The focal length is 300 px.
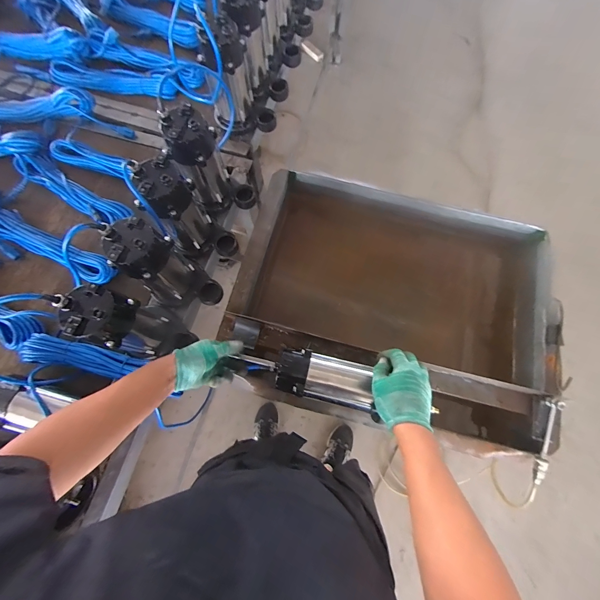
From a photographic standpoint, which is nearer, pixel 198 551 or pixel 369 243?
pixel 198 551

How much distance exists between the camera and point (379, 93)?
1645 millimetres

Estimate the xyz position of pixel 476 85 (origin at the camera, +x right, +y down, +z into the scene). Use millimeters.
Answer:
(1066, -1296, 1817)

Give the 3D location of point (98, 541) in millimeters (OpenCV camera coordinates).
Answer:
(-161, 193, 240)

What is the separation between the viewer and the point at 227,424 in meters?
1.39

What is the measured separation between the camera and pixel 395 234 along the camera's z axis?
80.0 cm

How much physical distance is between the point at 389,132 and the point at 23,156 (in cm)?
158.1

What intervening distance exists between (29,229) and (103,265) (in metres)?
0.25

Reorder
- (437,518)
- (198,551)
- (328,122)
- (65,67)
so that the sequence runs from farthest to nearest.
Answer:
(328,122)
(65,67)
(437,518)
(198,551)

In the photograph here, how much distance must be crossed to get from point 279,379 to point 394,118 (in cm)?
163.8

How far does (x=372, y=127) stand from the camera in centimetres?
166.3

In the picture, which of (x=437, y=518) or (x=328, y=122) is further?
(x=328, y=122)

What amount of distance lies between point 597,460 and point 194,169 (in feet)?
6.36

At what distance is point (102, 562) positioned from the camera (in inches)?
8.62

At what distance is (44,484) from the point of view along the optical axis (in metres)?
0.33

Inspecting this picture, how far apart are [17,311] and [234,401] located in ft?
3.01

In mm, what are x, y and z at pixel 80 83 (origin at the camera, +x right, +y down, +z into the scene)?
(-639, -633, 877)

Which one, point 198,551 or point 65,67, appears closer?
point 198,551

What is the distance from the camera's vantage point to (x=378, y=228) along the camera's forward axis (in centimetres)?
80.5

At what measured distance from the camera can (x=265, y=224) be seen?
0.74 metres

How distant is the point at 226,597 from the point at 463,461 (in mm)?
1400

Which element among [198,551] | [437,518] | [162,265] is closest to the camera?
[198,551]

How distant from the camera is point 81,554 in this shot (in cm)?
23.1
